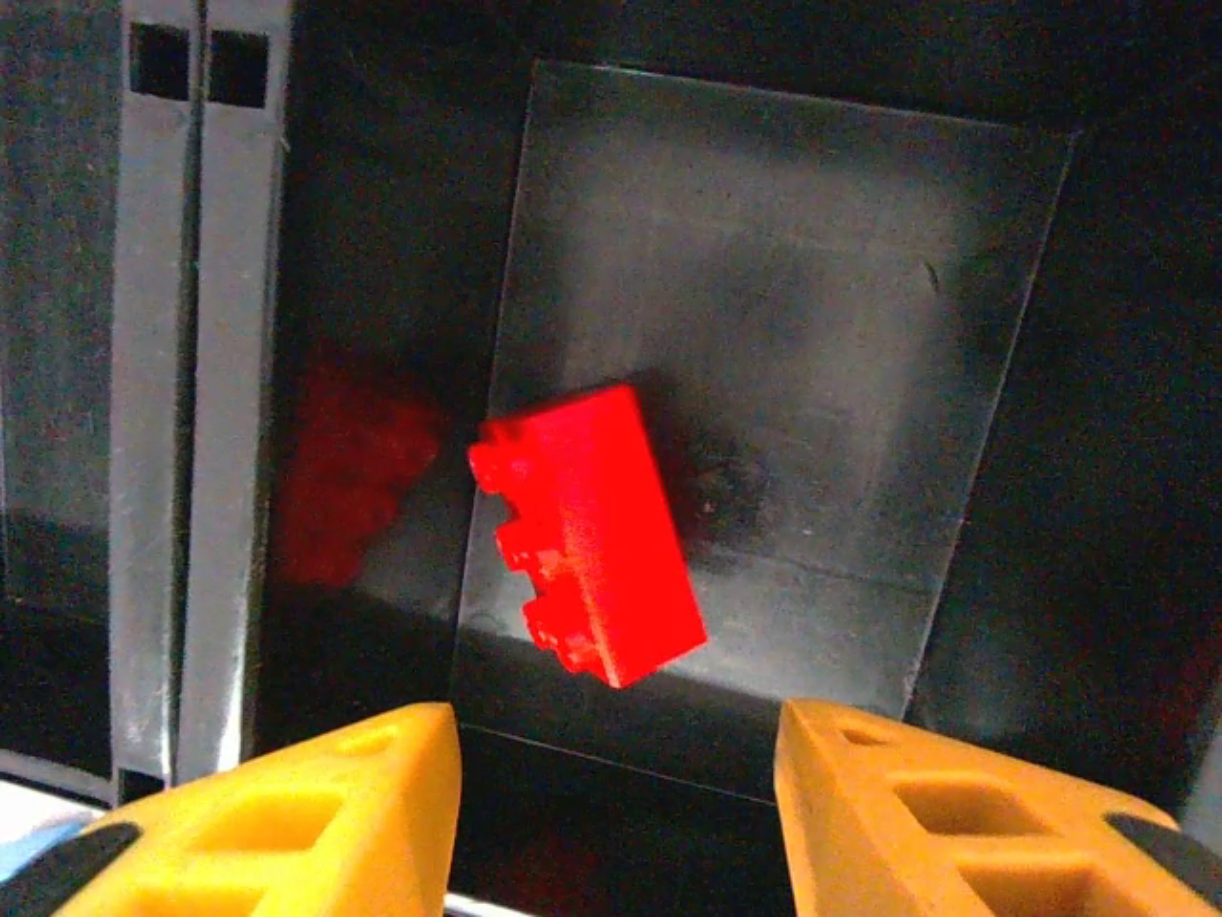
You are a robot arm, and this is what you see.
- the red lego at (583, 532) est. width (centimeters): 3
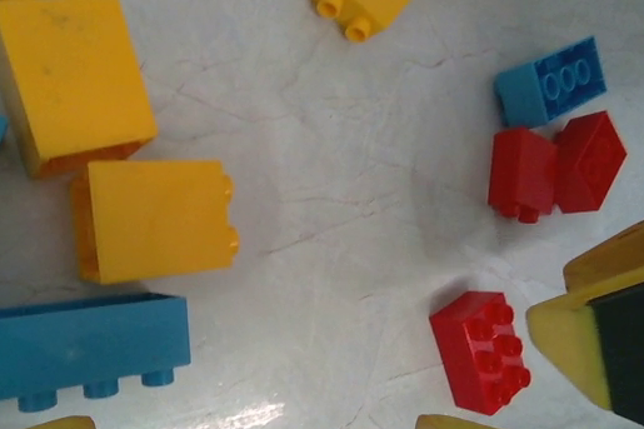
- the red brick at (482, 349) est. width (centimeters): 4
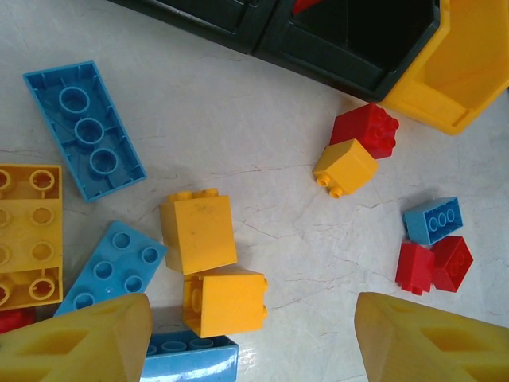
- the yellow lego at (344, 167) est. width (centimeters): 4
